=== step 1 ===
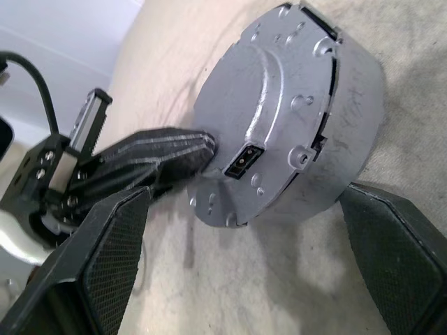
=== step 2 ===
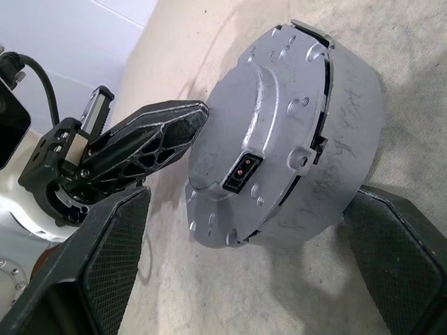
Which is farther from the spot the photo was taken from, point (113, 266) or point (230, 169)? The more distant is point (230, 169).
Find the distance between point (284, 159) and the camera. Roughly 8.0 centimetres from the viewpoint.
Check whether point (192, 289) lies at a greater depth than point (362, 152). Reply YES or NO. YES
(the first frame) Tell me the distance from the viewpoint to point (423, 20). 9.2 centimetres.
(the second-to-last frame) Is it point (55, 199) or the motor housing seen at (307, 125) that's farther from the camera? The farther one is point (55, 199).
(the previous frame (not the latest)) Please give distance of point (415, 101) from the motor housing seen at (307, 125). It's about 3.8 centimetres.
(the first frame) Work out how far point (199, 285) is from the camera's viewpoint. That's 16.0 centimetres.
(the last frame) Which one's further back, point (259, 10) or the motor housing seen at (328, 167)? My answer is point (259, 10).
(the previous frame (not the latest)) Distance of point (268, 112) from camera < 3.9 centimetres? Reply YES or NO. NO
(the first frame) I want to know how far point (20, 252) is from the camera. I'd say 14.0 centimetres.
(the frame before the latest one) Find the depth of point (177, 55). Its depth is about 29.3 centimetres.
